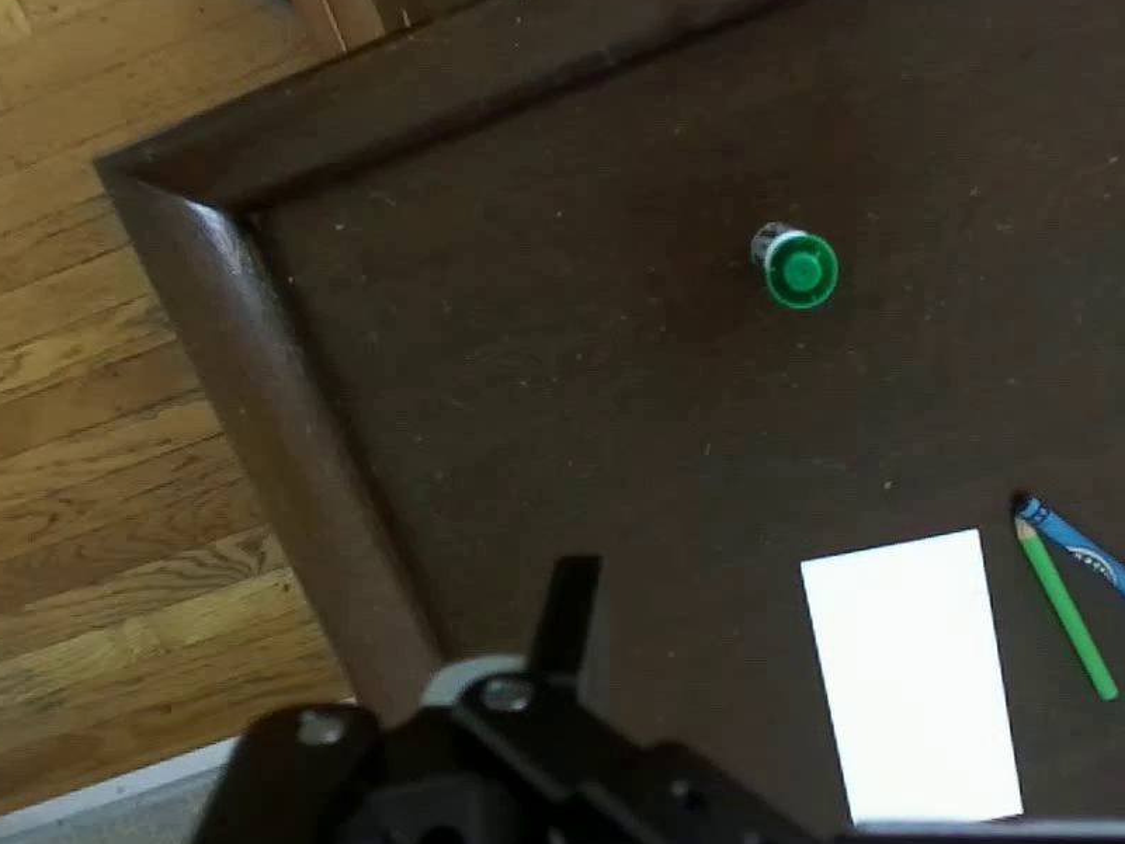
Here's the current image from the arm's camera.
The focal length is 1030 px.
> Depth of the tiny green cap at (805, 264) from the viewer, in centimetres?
About 26.1 cm.
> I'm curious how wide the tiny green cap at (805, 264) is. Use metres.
About 0.018 m, judging by the image.
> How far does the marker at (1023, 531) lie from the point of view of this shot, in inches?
The marker at (1023, 531) sits about 15.7 in away.
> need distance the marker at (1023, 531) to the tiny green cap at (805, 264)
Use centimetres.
Best guess: 18.5 cm.
